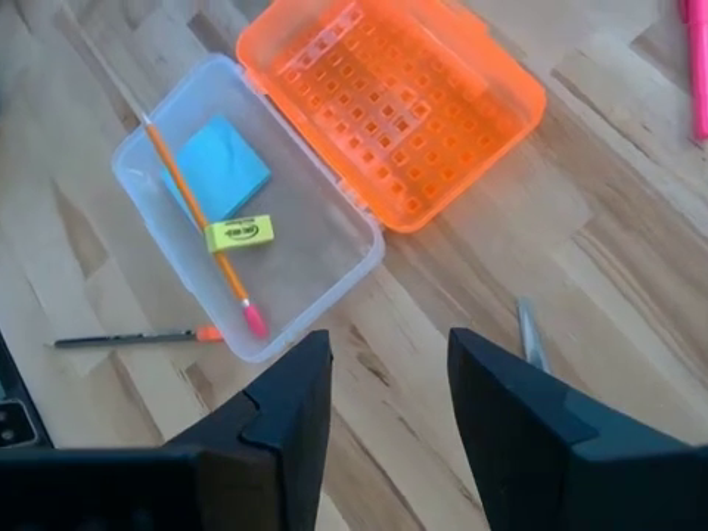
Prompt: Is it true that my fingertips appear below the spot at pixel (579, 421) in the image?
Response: No.

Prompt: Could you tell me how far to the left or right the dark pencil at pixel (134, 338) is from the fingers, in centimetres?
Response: 18.8 cm to the left, approximately.

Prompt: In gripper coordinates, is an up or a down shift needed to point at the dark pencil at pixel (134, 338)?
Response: In the gripper's frame, the vertical direction toward the dark pencil at pixel (134, 338) is down.

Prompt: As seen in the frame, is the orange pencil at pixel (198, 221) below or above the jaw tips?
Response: The orange pencil at pixel (198, 221) appears above the jaw tips in the frame.

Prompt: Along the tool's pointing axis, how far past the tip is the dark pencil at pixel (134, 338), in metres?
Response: The dark pencil at pixel (134, 338) is 0.249 m ahead.

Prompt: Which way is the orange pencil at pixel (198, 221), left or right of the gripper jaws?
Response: Left, judging by the image.

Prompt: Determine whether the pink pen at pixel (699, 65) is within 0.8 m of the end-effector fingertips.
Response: yes

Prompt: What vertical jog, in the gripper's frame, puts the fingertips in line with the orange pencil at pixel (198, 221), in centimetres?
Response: The gripper's vertical error to the orange pencil at pixel (198, 221), expressed in its own frame, is 4.5 cm down.

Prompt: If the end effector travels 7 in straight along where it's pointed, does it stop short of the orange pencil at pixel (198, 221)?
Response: yes

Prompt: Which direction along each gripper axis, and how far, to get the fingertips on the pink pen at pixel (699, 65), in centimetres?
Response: The fingertips will meet the pink pen at pixel (699, 65) after a gripper-frame move of 21.3 cm to the right, 7.0 cm up and 23.5 cm forward.

